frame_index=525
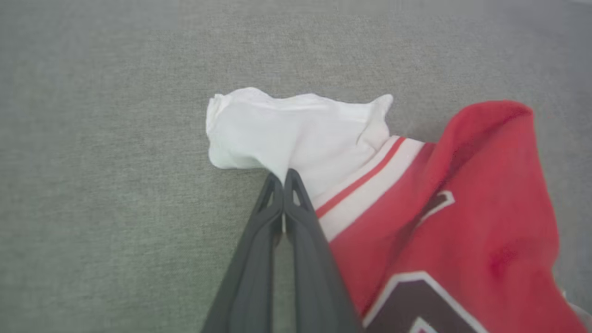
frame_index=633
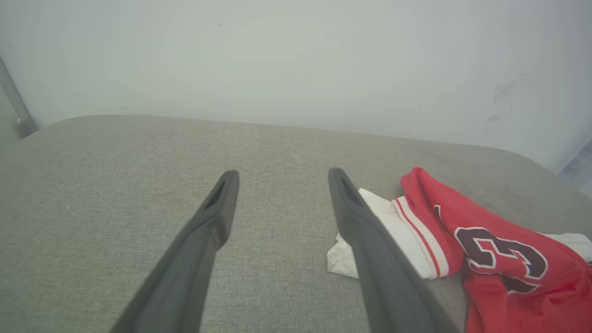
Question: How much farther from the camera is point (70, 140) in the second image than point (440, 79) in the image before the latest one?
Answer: 16.0 centimetres

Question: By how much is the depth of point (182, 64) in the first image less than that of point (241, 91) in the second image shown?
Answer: 43.9 centimetres

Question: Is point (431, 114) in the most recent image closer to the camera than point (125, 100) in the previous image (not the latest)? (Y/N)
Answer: N

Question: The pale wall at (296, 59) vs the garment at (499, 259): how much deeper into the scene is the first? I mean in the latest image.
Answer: about 38.5 centimetres

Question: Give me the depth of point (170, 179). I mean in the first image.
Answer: about 13.6 centimetres

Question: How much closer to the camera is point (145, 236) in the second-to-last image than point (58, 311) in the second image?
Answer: 4.2 centimetres

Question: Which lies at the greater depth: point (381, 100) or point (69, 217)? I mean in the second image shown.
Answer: point (381, 100)

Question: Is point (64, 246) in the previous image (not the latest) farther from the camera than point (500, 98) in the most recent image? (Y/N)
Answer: N

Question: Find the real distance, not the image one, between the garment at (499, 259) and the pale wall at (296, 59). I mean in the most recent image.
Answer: about 54.2 centimetres

